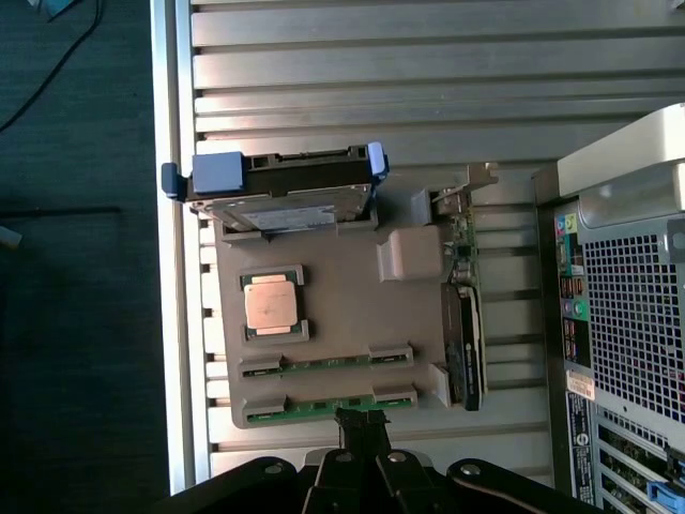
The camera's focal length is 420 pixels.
Prompt: camera distance: pixel <115, 391> less than the holder located at <343, 311>?
(A) Yes (B) No
Response: B

Prompt: Depth to pixel <261, 105>, please.
(A) 0.386 meters (B) 0.210 meters
Response: A

Prompt: How far is pixel <583, 374> from where the picture was taken?
(A) 0.333 meters (B) 0.090 meters (C) 0.173 meters
Response: A

Prompt: how far the ram located at <321, 406> from the holder located at <343, 311>
(A) 0.082 meters (B) 0.035 meters (C) 0.054 meters (D) 0.023 meters
Response: A

Prompt: dist pixel <297, 81> to pixel <583, 374>?
(A) 0.351 meters (B) 0.672 meters
Response: A

Prompt: 0.2 meters — is pixel <297, 81> closer than that to the camera?
(A) No (B) Yes
Response: A

Prompt: Distance of the ram located at <321, 406> from the lens?
(A) 0.356 meters (B) 0.675 meters
Response: A

Prompt: Camera-to-pixel <391, 335> range?
(A) 1.303 meters (B) 0.857 meters (C) 0.563 meters (D) 0.370 meters
Response: D

